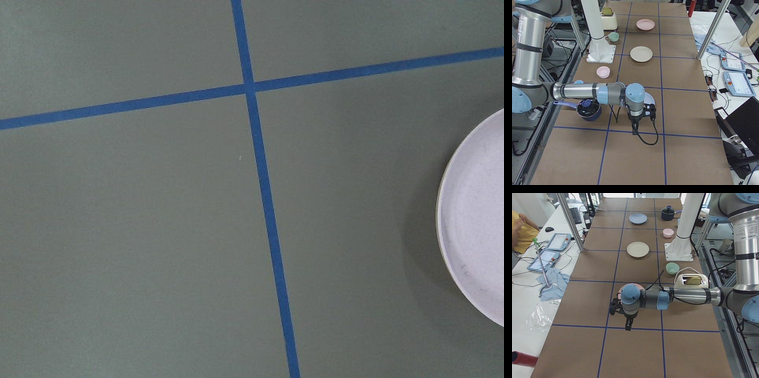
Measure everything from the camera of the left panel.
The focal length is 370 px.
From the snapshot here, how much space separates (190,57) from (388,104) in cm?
20.2

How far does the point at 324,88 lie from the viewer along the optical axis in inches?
14.43

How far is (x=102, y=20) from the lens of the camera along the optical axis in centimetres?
35.9

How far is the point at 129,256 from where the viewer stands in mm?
360

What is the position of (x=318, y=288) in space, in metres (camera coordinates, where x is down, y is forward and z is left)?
(0.097, 0.365, -0.066)

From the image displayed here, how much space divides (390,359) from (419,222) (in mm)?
142

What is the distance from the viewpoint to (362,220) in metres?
0.367

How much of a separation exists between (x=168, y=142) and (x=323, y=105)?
158 mm

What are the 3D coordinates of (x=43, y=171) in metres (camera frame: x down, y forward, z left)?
(-0.019, 0.357, 0.204)

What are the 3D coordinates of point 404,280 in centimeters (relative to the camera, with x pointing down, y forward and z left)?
(9.0, 36.9, -15.3)

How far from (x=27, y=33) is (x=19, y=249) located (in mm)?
212

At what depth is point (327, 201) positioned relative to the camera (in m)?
0.366

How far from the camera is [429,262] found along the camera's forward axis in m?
0.370

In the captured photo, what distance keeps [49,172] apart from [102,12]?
0.166 meters

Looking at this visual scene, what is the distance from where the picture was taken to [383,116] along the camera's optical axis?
1.209 feet

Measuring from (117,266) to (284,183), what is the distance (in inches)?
7.21

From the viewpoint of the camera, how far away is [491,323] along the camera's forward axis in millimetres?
371

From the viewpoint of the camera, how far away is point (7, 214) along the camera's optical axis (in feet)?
1.167
